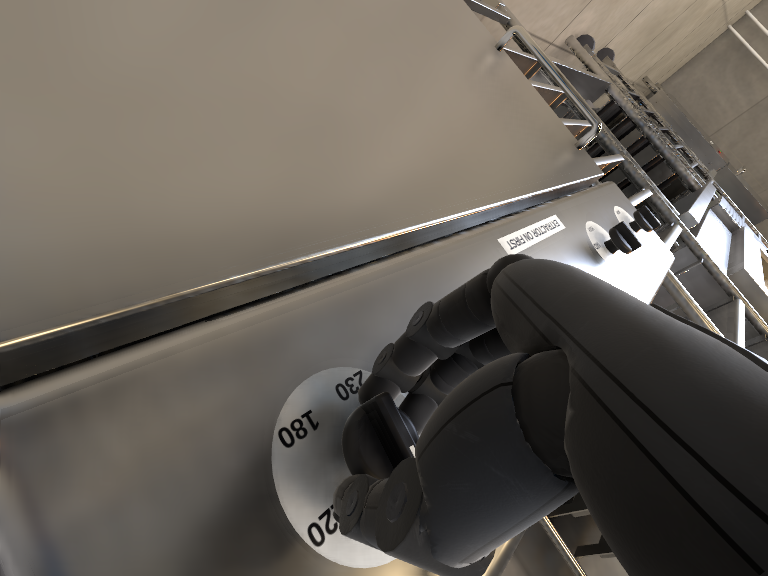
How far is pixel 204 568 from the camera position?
0.133m

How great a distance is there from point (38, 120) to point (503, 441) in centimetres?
22.0

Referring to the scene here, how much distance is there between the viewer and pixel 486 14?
1.048 meters

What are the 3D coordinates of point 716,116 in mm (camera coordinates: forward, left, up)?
(3520, -2717, 1402)

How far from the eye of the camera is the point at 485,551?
9.4 cm

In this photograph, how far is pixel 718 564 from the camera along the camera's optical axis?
4.9 cm

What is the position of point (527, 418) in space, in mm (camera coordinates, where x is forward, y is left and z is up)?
(81, -27, -24)

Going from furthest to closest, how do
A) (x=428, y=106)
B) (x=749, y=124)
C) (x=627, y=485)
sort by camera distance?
(x=749, y=124) → (x=428, y=106) → (x=627, y=485)

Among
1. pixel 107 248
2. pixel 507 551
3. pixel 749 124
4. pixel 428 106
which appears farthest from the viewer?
pixel 749 124

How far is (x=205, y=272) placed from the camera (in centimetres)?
19.0

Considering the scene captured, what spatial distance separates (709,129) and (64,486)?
15.220 feet

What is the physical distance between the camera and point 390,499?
0.109m

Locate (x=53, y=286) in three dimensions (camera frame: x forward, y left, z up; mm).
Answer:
(152, 117, 1)

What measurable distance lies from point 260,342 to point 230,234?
59 millimetres

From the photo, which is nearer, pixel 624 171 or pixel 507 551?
pixel 507 551

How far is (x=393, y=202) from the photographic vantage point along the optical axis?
1.002 feet

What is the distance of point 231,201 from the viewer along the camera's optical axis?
220 millimetres

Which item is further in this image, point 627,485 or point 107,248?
point 107,248

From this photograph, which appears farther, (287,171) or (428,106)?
(428,106)

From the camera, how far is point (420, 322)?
16.7 cm

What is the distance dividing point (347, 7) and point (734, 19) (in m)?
4.201

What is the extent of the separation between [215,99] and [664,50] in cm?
355.9

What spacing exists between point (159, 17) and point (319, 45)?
0.451ft
